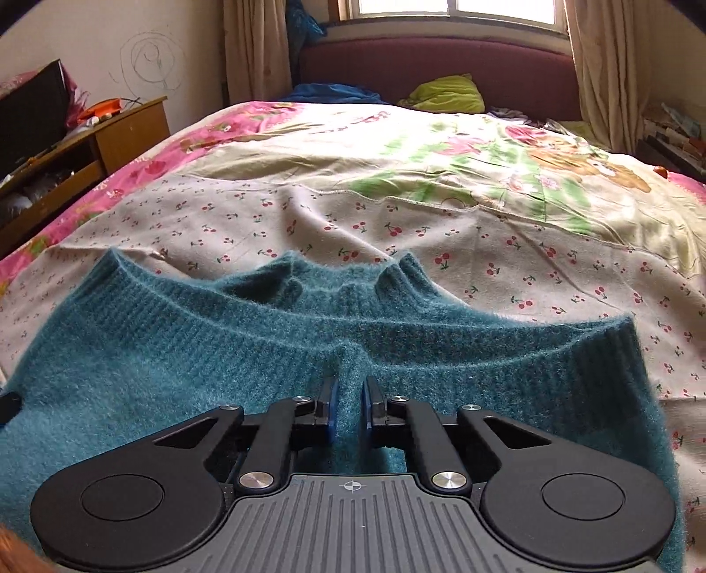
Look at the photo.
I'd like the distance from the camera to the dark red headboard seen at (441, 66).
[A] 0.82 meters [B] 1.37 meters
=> B
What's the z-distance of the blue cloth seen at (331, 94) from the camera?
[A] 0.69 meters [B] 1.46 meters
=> B
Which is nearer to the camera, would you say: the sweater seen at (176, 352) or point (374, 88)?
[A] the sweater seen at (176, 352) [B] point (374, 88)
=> A
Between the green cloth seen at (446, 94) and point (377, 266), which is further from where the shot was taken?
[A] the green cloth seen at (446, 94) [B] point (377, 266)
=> A
